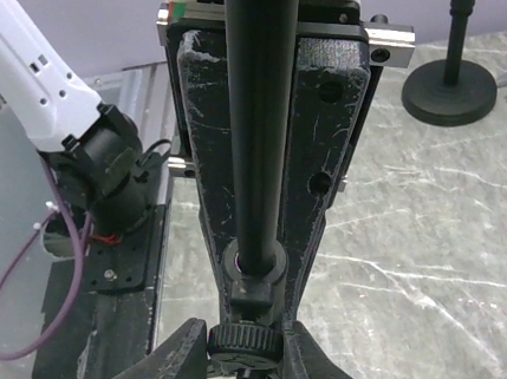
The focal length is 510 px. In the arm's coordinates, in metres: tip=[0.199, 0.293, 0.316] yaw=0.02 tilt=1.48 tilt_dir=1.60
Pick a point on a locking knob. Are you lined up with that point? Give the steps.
Locking knob: pixel (242, 340)
Spot straight below the gripper: (243, 331)
Gap right in the image ≈ 0.001 m
Gap up in the image ≈ -0.005 m
Image right, in the arm's axes = (cos(yaw), sin(yaw)) = (cos(0.02), sin(0.02)) = (1.000, 0.020)
Image up, in the arm's axes = (-sin(yaw), cos(yaw)) = (-0.020, 1.000)
Move = gap right · image right + gap up · image up = 0.001 · (1.000, 0.020) + (-0.005) · (-0.020, 1.000) = (0.001, -0.005) m
Target = tip + move = (0.199, 0.293) + (0.001, -0.005) = (0.200, 0.288) m
Distance to move = √(0.001² + (-0.005)²) = 0.005 m
Lined up (within 0.02 m)? 0.005 < 0.02, so yes
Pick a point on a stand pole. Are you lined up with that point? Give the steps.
Stand pole: pixel (258, 139)
Spot straight below the gripper: (243, 331)
Gap right in the image ≈ 0.016 m
Gap up in the image ≈ 0.005 m
Image right, in the arm's axes = (cos(yaw), sin(yaw)) = (cos(0.02), sin(0.02)) = (1.000, 0.020)
Image up, in the arm's axes = (-sin(yaw), cos(yaw)) = (-0.020, 1.000)
Move = gap right · image right + gap up · image up = 0.016 · (1.000, 0.020) + 0.005 · (-0.020, 1.000) = (0.016, 0.005) m
Target = tip + move = (0.199, 0.293) + (0.016, 0.005) = (0.215, 0.298) m
Distance to move = √(0.016² + 0.005²) = 0.017 m
Lined up (within 0.02 m)? 0.017 < 0.02, so yes
